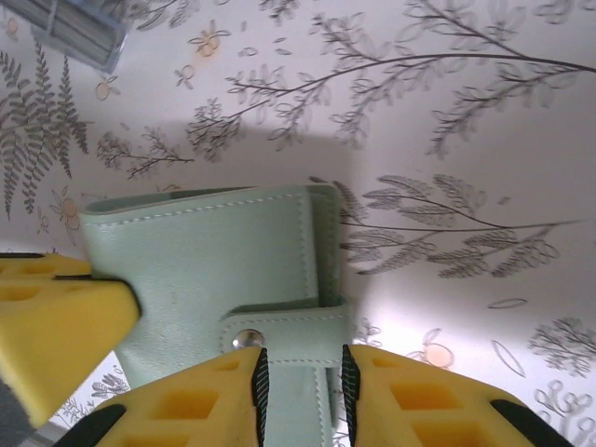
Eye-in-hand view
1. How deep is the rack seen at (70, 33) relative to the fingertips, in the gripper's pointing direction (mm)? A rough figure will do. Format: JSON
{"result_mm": 121}
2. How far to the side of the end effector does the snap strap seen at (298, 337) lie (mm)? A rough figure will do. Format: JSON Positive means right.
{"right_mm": -2}
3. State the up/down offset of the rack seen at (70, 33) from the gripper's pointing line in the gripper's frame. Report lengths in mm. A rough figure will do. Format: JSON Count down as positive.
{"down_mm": -81}
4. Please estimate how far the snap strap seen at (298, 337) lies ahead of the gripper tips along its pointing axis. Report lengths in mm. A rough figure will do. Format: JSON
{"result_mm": 26}
